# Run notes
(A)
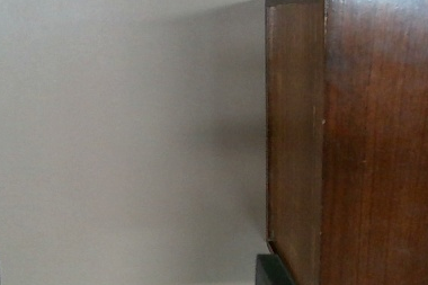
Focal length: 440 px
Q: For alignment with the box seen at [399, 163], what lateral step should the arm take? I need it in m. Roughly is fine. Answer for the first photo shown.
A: About 0.23 m to the right.
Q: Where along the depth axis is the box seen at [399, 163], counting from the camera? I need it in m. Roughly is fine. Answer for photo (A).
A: About 0.39 m from the camera.
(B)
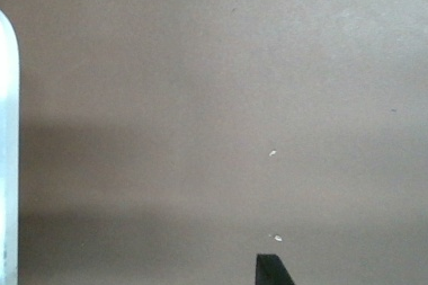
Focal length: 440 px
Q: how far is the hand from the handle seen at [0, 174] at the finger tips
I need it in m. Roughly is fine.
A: 0.07 m in a straight line.
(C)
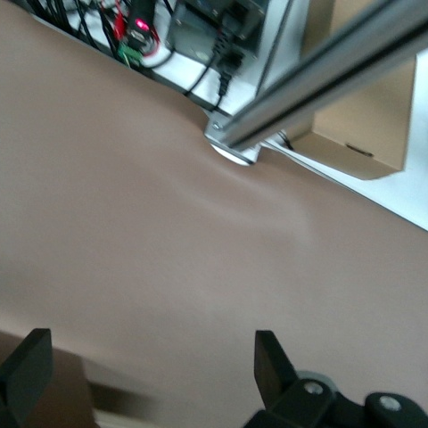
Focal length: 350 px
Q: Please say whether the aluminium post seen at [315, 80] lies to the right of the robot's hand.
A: yep
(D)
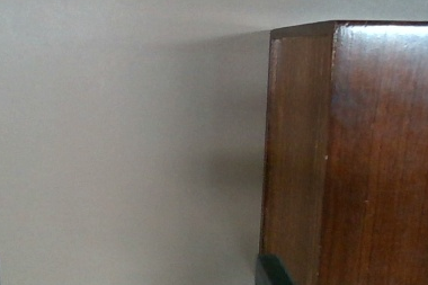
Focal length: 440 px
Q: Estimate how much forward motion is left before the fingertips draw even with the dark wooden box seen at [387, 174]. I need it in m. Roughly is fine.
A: 0.21 m ahead.
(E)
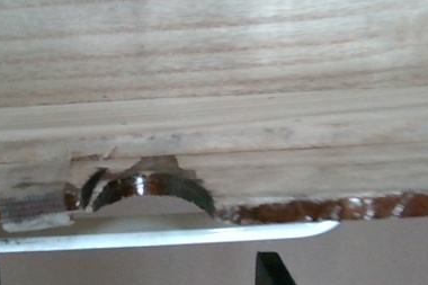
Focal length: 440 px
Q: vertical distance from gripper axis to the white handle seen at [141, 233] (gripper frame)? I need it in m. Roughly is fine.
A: Looks like 0.02 m up.
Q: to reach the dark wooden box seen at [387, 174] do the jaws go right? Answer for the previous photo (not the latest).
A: yep
